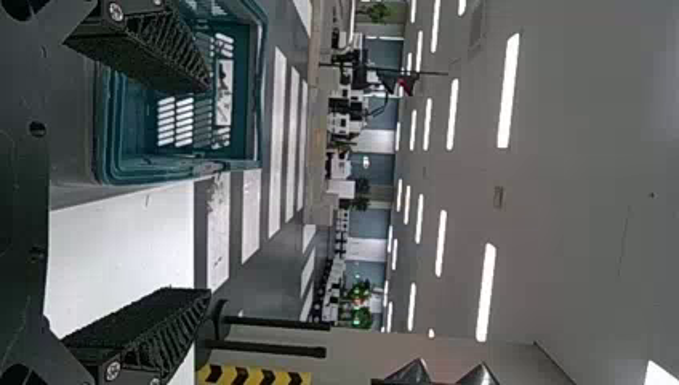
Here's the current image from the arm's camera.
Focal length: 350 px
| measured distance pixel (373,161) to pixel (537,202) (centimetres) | 836 |
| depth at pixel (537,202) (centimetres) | 319 |
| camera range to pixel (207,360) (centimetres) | 246 |
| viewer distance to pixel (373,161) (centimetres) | 1145 |
